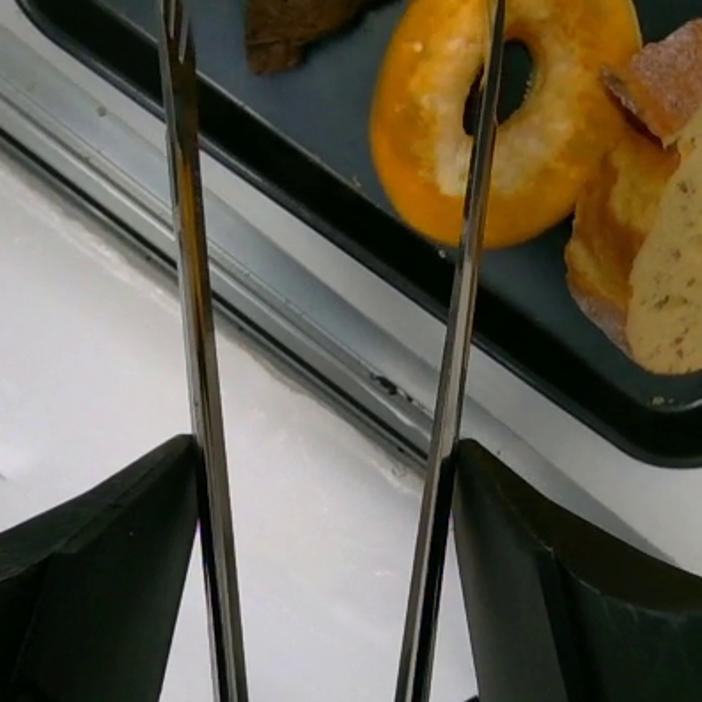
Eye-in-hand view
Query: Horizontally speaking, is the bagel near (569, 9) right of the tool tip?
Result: Yes
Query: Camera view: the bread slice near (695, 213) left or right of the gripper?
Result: Right
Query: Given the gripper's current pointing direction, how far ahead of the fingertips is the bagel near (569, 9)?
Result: About 13.4 cm
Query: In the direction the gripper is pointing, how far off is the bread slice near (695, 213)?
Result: About 9.6 cm
